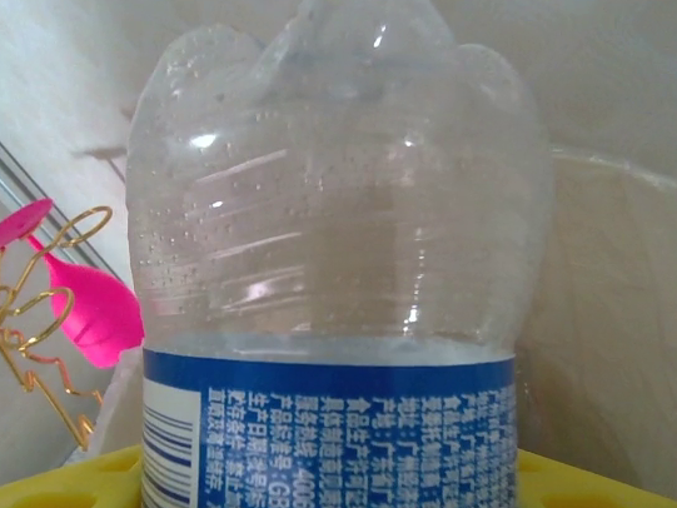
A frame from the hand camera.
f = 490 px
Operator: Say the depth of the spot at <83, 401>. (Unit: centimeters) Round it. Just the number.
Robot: 72
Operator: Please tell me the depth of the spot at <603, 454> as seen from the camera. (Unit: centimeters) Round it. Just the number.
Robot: 31
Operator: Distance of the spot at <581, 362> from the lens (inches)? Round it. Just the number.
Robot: 12
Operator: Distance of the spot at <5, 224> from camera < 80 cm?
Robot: Yep
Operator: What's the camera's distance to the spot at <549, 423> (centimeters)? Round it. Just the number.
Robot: 35
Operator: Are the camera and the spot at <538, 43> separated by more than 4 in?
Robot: Yep
